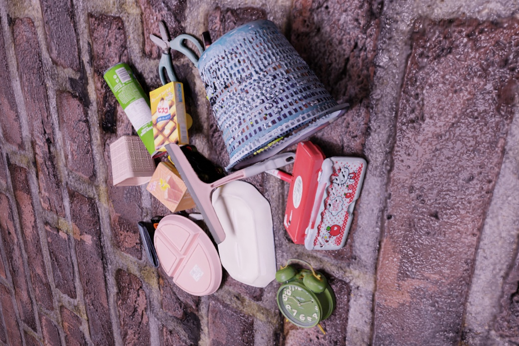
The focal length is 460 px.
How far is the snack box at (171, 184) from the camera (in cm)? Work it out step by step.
Edges: (160, 162), (187, 210)
Actual size across the line of sight ≈ 12.9 cm
Apparent size = √((187 − 160)² + (210 − 162)²) = 55 px
Distance from the camera = focal length × actual size ÷ apparent size = 460 × 12.9 ÷ 55 = 107.9 cm
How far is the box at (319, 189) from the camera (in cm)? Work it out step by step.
Edges: (336, 156), (310, 250)
Actual size across the line of sight ≈ 18.3 cm
Apparent size = √((336 − 310)² + (250 − 156)²) = 98 px
Distance from the camera = focal length × actual size ÷ apparent size = 460 × 18.3 ÷ 98 = 85.9 cm
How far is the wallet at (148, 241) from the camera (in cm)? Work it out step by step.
Edges: (146, 221), (154, 267)
Actual size across the line of sight ≈ 12.8 cm
Apparent size = √((154 − 146)² + (267 − 221)²) = 47 px
Distance from the camera = focal length × actual size ÷ apparent size = 460 × 12.8 ÷ 47 = 125.3 cm
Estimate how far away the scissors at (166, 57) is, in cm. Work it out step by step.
Edges: (162, 21), (177, 80)
Actual size across the line of sight ≈ 13.5 cm
Apparent size = √((177 − 162)² + (80 − 21)²) = 61 px
Distance from the camera = focal length × actual size ÷ apparent size = 460 × 13.5 ÷ 61 = 101.8 cm
